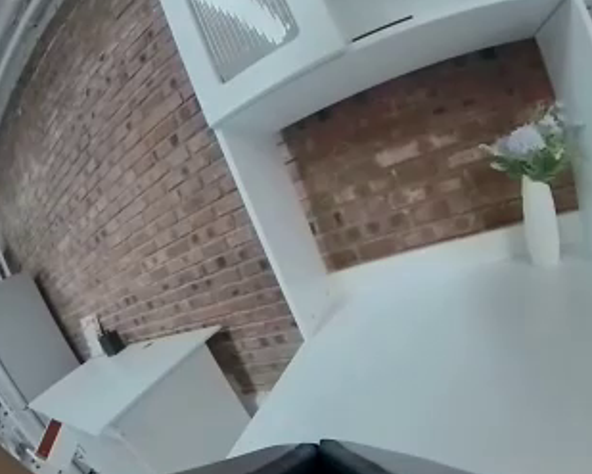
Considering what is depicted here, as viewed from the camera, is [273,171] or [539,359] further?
[273,171]

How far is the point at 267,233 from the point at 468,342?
1.425ft

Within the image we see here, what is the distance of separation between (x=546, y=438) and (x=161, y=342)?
137.9 cm

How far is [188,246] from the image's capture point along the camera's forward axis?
108.3cm

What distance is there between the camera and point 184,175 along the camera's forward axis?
39.71 inches

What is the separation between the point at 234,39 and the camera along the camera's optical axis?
510 mm

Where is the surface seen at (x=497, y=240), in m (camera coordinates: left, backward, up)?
(-0.482, -0.608, 0.007)

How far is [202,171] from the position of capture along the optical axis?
0.979 meters

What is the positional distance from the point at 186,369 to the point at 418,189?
0.935 m

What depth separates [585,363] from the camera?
24.0 centimetres

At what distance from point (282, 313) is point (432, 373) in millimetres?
687

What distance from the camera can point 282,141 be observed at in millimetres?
838

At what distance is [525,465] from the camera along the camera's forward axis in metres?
0.174

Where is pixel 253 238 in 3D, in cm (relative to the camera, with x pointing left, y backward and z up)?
(14.0, -96.5, -0.5)

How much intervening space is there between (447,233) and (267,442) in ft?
2.172

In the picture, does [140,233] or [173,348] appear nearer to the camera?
[173,348]

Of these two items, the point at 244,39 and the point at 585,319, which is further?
the point at 244,39

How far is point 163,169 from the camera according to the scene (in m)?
1.039

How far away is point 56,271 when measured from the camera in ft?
5.208

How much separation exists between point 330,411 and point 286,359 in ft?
2.351

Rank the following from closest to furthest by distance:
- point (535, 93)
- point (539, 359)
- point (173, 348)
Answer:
point (539, 359), point (535, 93), point (173, 348)

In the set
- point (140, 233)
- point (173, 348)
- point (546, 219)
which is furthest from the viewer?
point (140, 233)

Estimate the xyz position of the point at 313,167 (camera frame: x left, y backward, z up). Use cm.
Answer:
(-4.7, -82.5, 19.6)
